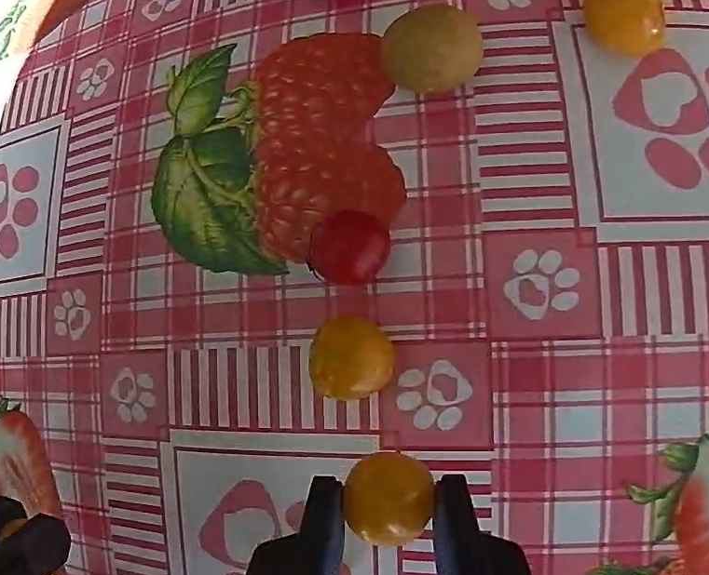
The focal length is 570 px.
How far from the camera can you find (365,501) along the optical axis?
0.110 metres

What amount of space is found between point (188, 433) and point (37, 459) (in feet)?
0.247

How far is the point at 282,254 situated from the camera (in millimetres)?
166

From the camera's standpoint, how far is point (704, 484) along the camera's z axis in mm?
121

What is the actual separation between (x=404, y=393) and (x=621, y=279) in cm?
6.5

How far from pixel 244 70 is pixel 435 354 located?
11.2 cm

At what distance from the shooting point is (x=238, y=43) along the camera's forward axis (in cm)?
18.3

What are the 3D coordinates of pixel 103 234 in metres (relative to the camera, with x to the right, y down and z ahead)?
(-0.088, -0.020, 0.189)

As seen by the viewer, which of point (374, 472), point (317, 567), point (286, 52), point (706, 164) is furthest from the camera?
point (286, 52)

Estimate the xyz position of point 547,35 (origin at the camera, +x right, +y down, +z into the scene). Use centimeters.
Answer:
(5.5, -7.6, 15.1)

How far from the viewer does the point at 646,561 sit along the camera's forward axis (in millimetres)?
123

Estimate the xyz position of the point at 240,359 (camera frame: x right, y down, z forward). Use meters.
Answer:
(-0.033, 0.021, 0.165)

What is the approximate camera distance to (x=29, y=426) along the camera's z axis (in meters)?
0.191

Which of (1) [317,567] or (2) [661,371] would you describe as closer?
(1) [317,567]

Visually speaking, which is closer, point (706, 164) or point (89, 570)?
point (706, 164)

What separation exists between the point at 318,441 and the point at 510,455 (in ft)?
0.173

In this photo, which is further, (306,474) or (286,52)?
(286,52)

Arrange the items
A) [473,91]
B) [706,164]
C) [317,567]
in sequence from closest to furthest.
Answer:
[317,567] < [706,164] < [473,91]

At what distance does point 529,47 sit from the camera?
15.3 cm

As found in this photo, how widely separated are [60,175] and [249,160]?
8.7 cm

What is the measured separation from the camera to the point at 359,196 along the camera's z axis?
0.161 m

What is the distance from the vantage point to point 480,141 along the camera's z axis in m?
0.153

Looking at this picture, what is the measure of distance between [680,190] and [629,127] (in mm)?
22
